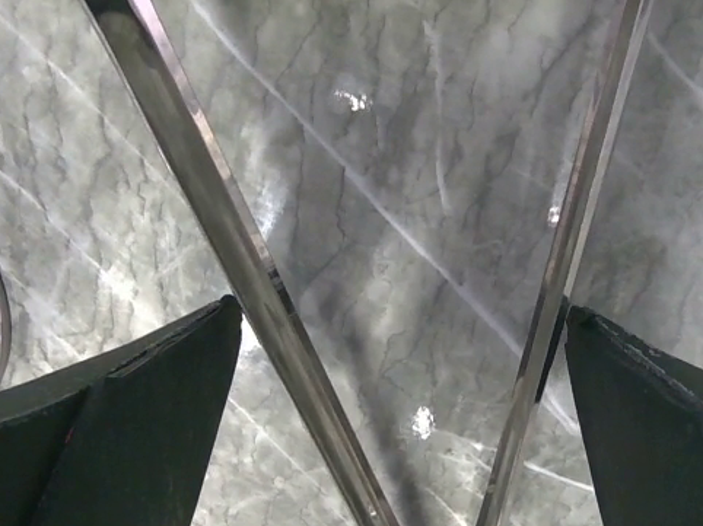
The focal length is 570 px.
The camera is 14.4 cm above the countertop.
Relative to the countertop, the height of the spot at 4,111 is 0.0 cm.
